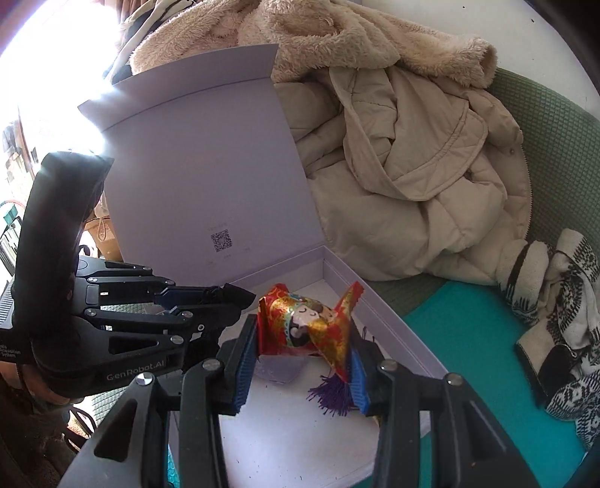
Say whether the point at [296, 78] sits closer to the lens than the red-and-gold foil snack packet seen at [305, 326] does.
no
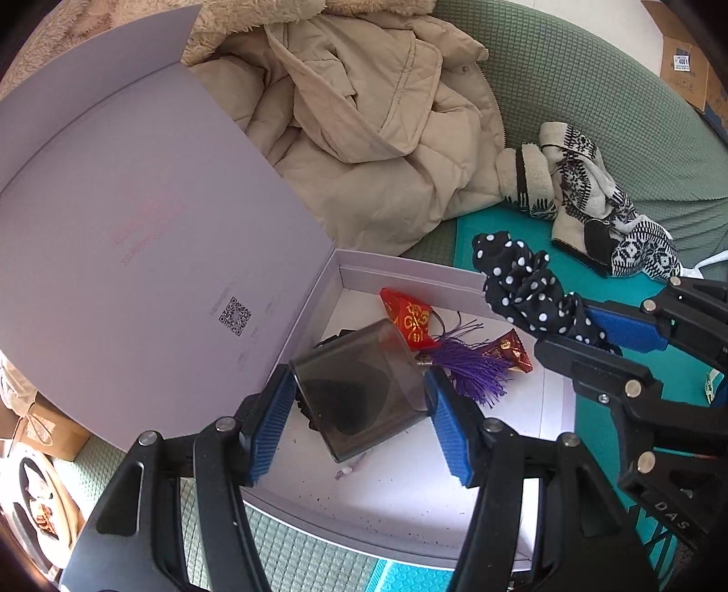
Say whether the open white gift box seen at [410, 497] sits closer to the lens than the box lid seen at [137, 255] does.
no
